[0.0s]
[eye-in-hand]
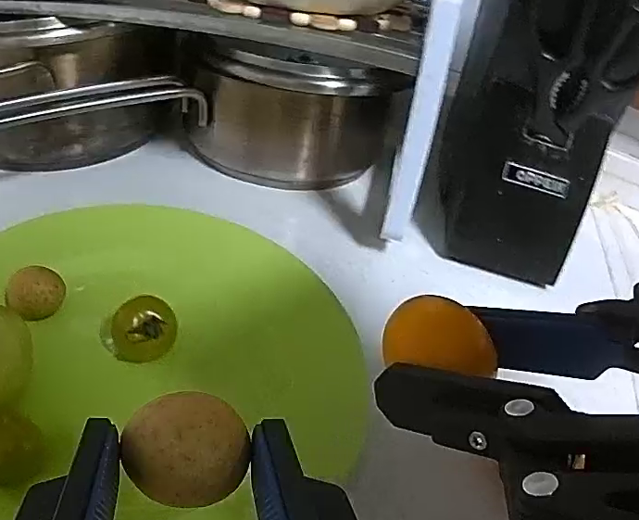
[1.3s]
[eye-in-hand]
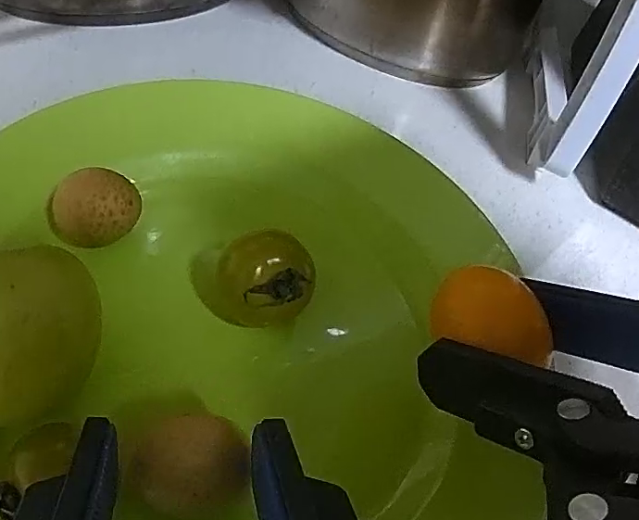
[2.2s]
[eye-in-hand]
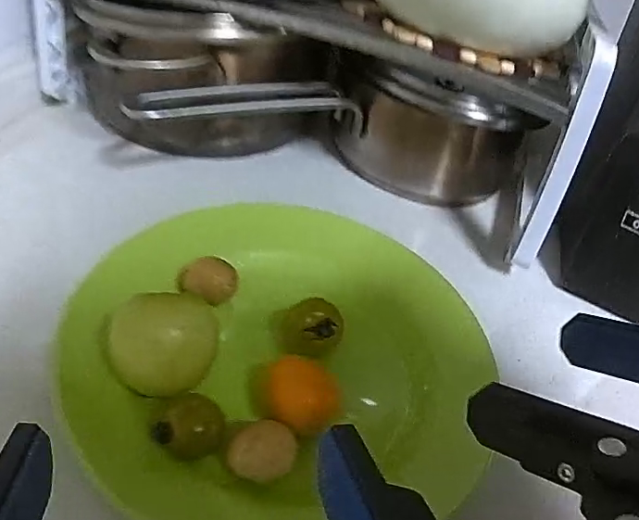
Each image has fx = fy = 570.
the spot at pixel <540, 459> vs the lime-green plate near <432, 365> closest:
The spot at pixel <540, 459>.
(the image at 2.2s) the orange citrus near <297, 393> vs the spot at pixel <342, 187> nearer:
The orange citrus near <297, 393>.
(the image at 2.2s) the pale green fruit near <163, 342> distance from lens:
9.0 inches.
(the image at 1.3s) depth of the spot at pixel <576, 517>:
3.0 inches.
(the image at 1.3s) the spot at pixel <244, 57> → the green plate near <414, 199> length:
4.8 inches.
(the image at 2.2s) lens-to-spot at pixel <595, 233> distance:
13.8 inches.
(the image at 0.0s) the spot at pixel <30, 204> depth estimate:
13.1 inches.
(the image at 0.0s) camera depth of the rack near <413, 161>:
11.9 inches.
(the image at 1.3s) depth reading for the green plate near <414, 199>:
8.4 inches.
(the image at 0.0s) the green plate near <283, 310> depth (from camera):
11.0 inches.
